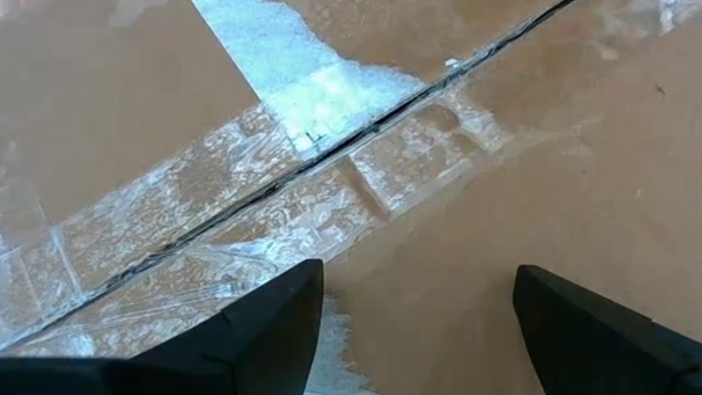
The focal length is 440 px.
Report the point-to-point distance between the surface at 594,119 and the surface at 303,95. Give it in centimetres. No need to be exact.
Roughly 9 cm in a straight line.
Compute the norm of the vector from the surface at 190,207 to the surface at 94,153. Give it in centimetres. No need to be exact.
Best guess: 5 cm.
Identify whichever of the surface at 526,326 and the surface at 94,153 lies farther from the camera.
The surface at 94,153, it's more distant.
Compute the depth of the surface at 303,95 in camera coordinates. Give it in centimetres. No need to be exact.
The depth is 14 cm.
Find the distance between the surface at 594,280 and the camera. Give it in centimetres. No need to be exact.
The surface at 594,280 sits about 11 cm away.
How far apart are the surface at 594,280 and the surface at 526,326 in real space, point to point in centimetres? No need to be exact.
Around 3 cm.
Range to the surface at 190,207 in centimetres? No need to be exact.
Its depth is about 13 cm.
